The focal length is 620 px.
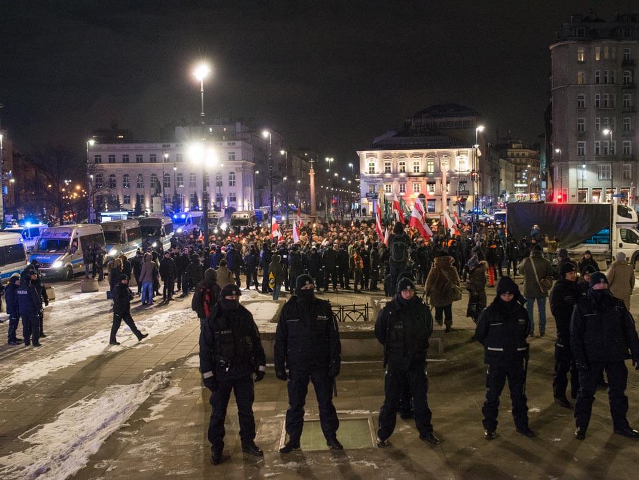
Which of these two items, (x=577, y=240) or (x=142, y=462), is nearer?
(x=142, y=462)

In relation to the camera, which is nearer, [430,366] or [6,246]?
[430,366]

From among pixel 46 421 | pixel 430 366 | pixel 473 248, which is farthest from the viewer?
pixel 473 248

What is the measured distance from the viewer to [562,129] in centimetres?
6896

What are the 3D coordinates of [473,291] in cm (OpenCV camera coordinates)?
(292, 98, 1166)

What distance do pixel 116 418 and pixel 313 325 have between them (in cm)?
318

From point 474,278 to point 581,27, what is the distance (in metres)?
65.5

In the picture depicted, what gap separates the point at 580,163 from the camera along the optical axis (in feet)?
224

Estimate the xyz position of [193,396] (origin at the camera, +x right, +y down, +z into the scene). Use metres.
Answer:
(-1.70, 2.11, 8.32)

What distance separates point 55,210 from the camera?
247 feet

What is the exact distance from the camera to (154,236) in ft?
126

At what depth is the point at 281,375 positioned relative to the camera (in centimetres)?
594

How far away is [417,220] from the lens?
72.0ft

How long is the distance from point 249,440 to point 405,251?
755cm

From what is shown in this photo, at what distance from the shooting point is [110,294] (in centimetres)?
1817

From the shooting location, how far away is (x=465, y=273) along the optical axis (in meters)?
22.1

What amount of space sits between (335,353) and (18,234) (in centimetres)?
2143

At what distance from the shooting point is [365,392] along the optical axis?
809 cm

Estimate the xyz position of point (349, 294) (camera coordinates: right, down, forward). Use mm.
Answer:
(918, 1688, 19063)

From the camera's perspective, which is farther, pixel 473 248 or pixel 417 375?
pixel 473 248

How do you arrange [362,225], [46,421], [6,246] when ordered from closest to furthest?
[46,421] < [6,246] < [362,225]

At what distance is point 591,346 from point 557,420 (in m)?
1.10

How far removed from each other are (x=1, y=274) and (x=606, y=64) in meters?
64.9
